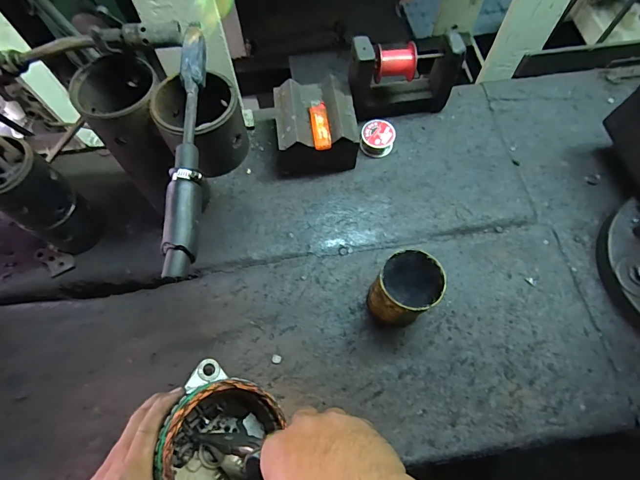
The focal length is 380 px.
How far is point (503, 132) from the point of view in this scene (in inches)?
25.92

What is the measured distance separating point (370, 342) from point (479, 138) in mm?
396

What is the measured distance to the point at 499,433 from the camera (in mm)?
466

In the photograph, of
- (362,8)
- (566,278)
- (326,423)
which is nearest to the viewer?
(326,423)

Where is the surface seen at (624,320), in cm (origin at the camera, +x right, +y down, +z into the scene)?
(41.1, 10.8, 51.0)

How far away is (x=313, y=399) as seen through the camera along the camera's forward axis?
1.634ft

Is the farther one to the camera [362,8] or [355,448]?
[362,8]

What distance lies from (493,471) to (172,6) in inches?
55.90

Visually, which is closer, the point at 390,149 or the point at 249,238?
the point at 249,238

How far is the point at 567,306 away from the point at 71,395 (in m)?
0.69

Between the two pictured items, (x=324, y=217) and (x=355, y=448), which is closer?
(x=355, y=448)

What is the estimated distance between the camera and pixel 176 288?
1.801 feet

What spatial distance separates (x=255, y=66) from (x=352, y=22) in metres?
1.25

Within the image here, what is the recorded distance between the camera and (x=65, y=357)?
1.690 feet

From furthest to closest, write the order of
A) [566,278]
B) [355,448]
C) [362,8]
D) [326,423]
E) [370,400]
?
[362,8] → [566,278] → [370,400] → [326,423] → [355,448]

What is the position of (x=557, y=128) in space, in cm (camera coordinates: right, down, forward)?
(41.5, -19.4, 66.0)

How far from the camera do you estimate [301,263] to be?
1.839ft

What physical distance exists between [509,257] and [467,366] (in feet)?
0.58

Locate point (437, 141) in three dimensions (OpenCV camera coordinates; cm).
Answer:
(19.9, -16.6, 64.2)

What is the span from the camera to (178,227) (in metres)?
0.32

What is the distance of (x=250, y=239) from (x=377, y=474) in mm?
391

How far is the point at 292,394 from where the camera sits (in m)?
0.50

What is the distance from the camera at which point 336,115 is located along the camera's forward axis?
1.801 feet
